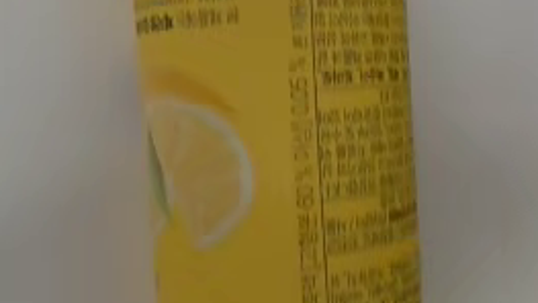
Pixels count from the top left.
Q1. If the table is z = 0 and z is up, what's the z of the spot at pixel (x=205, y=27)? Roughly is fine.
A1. 2 inches.

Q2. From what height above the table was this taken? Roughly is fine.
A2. 8 inches.

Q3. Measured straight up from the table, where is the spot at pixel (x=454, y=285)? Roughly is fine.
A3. 0 inches.

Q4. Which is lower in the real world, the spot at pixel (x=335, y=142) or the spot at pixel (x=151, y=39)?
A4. The spot at pixel (x=151, y=39).

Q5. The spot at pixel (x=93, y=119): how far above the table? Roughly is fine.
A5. 0 inches.

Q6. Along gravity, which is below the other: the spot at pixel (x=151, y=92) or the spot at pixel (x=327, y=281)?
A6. The spot at pixel (x=151, y=92).

